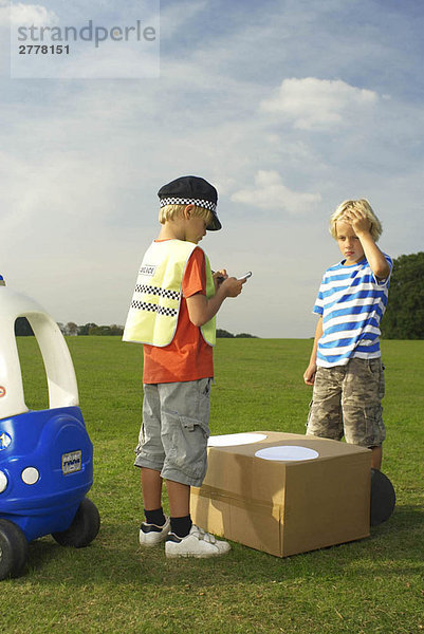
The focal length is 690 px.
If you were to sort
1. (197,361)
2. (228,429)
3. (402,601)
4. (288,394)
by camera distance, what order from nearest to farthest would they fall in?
(402,601) → (197,361) → (228,429) → (288,394)

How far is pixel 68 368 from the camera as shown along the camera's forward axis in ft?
12.2

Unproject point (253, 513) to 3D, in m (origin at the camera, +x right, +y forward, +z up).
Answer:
(0.22, 3.66, -1.04)

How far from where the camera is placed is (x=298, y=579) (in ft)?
10.6

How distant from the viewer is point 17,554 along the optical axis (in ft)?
10.6

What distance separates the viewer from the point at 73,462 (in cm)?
348

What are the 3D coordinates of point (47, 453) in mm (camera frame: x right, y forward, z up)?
(-797, 3326, -662)

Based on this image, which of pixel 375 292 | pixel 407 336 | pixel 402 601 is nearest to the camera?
pixel 402 601

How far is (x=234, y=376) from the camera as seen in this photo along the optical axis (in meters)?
14.9

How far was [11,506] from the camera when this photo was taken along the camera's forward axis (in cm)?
327

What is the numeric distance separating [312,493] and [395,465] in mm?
2614

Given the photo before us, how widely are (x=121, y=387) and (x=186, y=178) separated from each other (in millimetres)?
9166

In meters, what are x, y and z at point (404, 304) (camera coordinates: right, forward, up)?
(14.41, 51.56, 0.91)

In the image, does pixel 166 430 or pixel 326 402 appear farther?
pixel 326 402

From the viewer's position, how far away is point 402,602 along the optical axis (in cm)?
302

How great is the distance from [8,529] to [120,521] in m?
1.05

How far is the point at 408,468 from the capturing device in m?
5.87

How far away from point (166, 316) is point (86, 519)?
3.83ft

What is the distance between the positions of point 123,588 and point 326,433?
1.87m

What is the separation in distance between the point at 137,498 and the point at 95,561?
4.19 feet

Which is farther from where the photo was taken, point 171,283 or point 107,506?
point 107,506

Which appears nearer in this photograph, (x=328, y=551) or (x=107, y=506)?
(x=328, y=551)

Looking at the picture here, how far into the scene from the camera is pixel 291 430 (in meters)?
8.21
